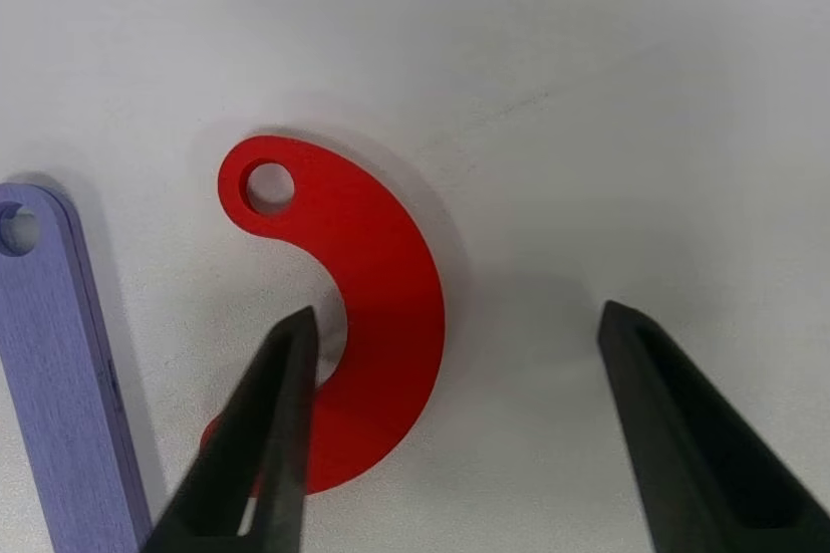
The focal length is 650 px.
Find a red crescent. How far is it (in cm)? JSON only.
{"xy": [368, 312], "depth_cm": 12.0}
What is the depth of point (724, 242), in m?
0.12
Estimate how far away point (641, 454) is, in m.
0.10
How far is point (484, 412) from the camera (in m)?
0.13
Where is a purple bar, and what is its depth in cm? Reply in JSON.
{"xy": [52, 386], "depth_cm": 12.4}
